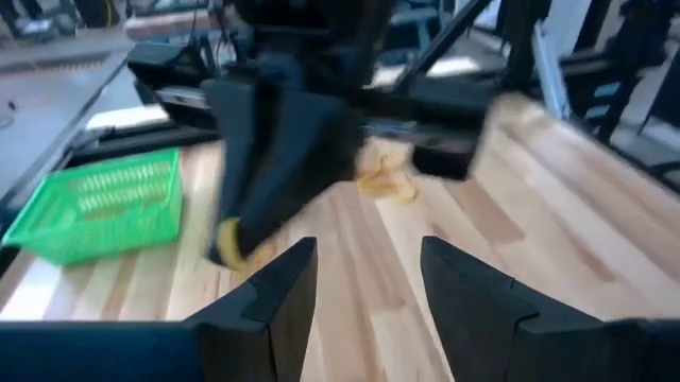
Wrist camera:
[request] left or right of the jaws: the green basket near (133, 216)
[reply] Left, no doubt.
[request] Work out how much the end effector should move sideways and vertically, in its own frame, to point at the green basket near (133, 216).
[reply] Move the gripper 218 mm to the left and 82 mm down.
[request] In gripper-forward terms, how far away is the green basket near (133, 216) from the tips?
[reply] The green basket near (133, 216) is 213 mm ahead.
